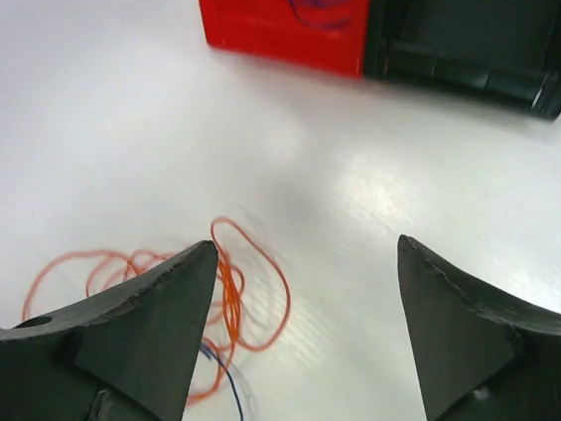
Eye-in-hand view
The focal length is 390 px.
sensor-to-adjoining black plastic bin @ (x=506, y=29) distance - 26 cm
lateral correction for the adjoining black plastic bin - right
